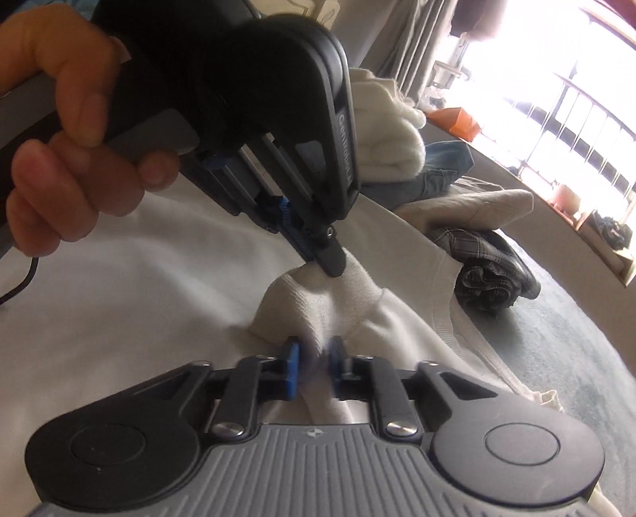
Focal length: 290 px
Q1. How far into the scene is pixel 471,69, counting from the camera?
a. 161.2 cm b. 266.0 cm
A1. a.

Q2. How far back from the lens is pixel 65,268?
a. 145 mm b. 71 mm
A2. a.

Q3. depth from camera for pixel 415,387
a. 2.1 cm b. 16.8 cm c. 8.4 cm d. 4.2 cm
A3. c.

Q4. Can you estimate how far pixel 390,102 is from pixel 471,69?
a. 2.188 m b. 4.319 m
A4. a.

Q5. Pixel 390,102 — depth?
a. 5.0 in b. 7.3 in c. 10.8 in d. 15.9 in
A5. c.

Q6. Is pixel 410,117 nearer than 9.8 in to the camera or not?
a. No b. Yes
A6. a.

